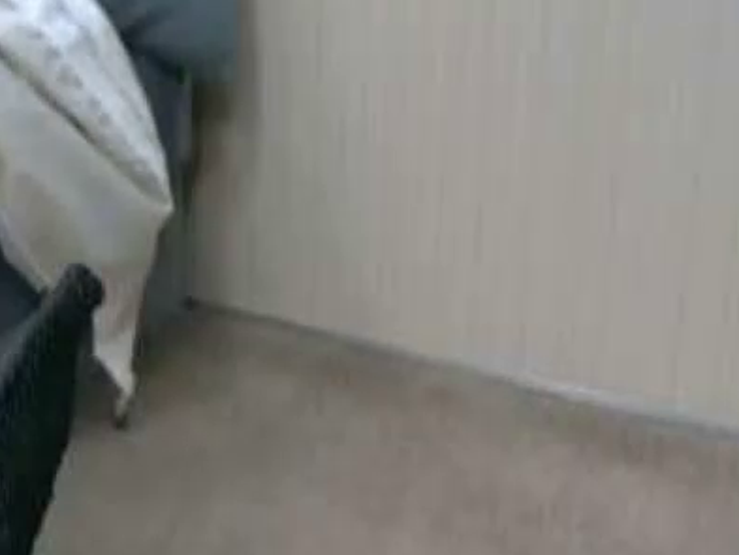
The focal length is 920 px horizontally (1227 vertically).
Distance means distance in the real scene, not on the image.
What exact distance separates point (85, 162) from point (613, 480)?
577 millimetres

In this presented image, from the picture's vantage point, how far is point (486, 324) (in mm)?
1113

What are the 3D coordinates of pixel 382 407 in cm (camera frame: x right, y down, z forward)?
(1.6, 11.3, 105.9)

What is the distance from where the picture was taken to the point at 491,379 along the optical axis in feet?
3.664

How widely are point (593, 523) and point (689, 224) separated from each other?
28.8cm

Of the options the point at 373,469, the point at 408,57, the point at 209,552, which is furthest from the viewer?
the point at 408,57

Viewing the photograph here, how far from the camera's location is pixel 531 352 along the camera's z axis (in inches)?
43.28

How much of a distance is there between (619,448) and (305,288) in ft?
1.415

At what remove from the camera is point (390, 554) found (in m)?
0.837

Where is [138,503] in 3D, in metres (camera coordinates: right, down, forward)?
(-0.222, 0.164, 0.895)

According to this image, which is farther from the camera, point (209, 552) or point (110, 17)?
point (110, 17)

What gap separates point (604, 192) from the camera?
3.366ft

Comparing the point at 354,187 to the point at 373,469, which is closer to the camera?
the point at 373,469

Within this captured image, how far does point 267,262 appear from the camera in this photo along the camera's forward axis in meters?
1.215

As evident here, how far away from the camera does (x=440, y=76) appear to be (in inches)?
42.26

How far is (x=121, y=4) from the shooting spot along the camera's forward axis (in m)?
1.033

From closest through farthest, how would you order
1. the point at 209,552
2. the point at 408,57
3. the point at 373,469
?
the point at 209,552, the point at 373,469, the point at 408,57

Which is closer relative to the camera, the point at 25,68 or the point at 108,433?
the point at 25,68

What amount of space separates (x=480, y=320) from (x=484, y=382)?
57 mm

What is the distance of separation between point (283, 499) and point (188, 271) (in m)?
0.425

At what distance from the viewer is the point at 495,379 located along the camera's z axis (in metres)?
1.117

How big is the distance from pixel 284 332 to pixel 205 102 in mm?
242

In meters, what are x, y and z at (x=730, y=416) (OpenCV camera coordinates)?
(0.411, 0.119, 1.021)
